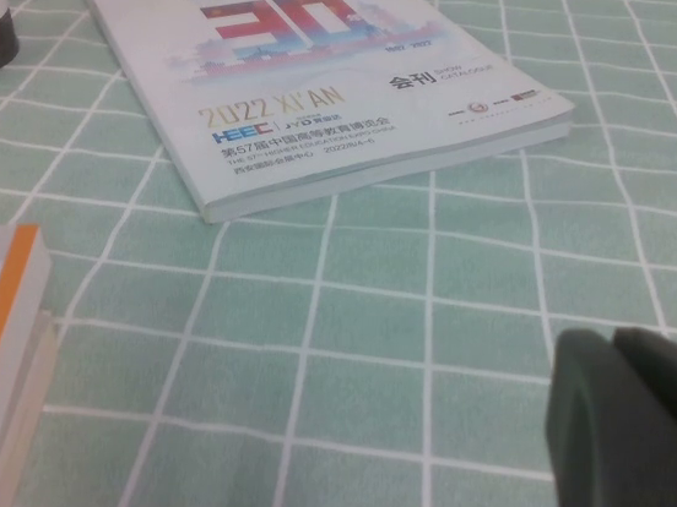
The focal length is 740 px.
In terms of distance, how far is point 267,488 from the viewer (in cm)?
24.1

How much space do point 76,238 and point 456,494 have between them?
0.643ft

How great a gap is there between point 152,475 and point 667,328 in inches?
8.20

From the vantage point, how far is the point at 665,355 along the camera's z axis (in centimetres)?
10.3

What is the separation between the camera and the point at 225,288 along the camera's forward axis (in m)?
0.308

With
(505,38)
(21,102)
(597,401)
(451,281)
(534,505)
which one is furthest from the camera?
(505,38)

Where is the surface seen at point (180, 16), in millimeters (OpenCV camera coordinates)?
(-101, -153, 473)

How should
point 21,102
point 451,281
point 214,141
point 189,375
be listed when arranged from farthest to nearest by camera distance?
point 21,102
point 214,141
point 451,281
point 189,375

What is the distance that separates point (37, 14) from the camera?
49.2cm

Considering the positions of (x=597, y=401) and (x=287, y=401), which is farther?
(x=287, y=401)

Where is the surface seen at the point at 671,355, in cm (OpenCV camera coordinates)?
(4.5, 1.4, 10.3)

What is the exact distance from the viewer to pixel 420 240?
33.8 centimetres

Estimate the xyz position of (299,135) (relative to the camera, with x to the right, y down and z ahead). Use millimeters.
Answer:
(-20, -60, 376)

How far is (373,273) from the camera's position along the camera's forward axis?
1.050ft

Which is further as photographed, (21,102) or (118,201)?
(21,102)

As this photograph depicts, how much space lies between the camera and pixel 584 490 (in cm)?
10.0

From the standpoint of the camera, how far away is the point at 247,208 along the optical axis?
0.343 m

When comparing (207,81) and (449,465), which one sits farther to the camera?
(207,81)

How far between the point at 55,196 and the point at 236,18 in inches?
7.39

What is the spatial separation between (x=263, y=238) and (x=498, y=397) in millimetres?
125

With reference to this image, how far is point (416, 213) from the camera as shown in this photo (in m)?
0.353

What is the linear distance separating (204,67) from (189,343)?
0.659 ft

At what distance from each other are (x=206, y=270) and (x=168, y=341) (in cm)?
4.3
